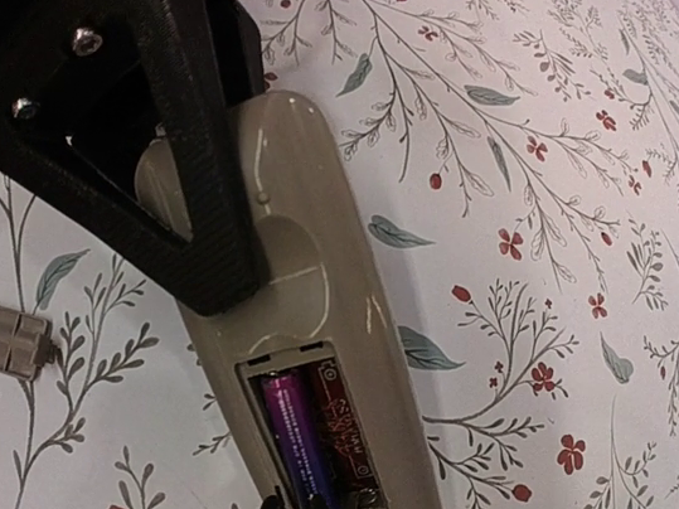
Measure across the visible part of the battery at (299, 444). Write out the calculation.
True size: about 1.0 cm
Edges: (279, 451), (319, 439)
Apparent size = sqrt((319 - 279)^2 + (451 - 439)^2) = 42 px
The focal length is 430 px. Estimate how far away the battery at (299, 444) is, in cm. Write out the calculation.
Depth = focal length * true size / apparent size = 430 * 1.0 / 42 = 10.2 cm
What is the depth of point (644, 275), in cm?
17.0
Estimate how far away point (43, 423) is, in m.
0.130
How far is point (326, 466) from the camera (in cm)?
10.0
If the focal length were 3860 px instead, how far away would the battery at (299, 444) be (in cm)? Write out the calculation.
Depth = focal length * true size / apparent size = 3860 * 1.0 / 42 = 91.9 cm
